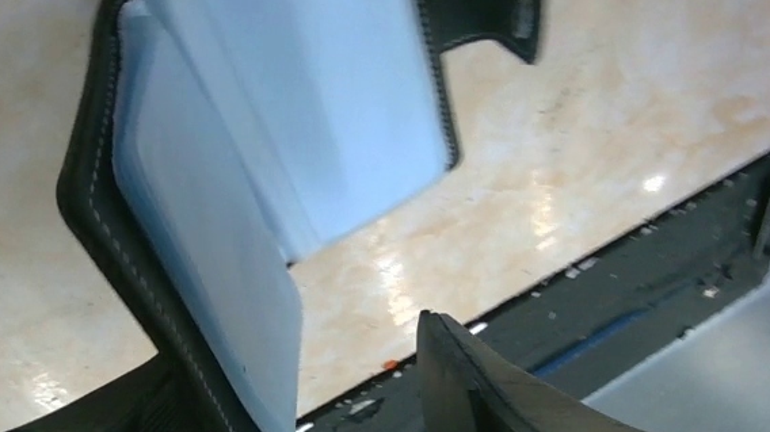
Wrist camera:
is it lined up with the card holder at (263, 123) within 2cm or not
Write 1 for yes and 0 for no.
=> 0
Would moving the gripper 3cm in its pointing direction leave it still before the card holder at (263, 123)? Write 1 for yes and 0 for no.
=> 1
